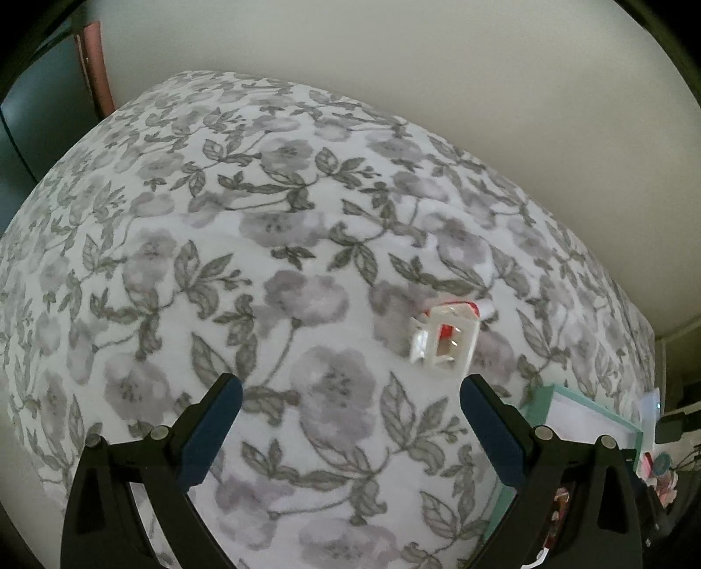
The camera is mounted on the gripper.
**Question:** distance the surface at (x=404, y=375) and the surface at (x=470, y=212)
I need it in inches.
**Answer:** Around 8.0 inches.

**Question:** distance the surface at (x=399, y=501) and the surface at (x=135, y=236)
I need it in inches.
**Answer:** Around 13.3 inches.

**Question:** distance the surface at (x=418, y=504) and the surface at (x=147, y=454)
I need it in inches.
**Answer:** Around 7.5 inches.

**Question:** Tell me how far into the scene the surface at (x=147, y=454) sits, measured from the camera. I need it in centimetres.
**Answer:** The surface at (x=147, y=454) sits about 5.2 centimetres away.

